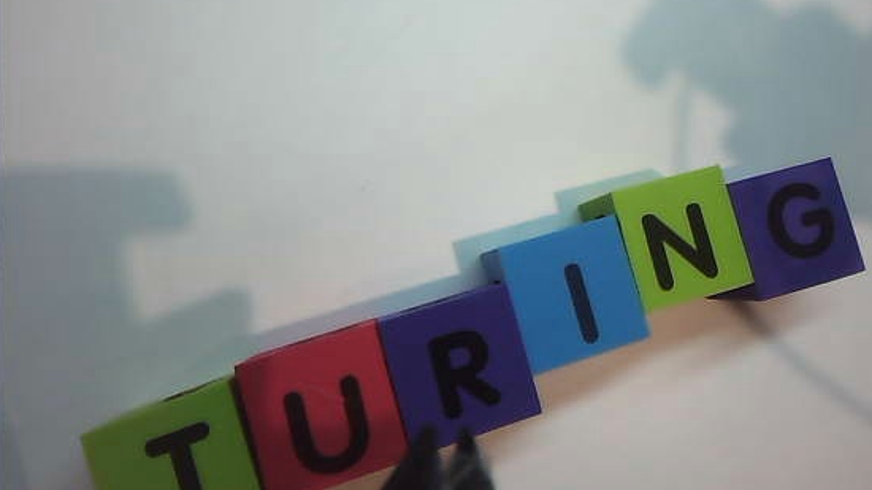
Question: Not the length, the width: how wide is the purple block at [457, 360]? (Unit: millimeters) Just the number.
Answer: 50

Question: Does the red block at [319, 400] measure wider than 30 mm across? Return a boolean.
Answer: True

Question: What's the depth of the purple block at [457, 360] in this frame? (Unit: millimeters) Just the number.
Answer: 268

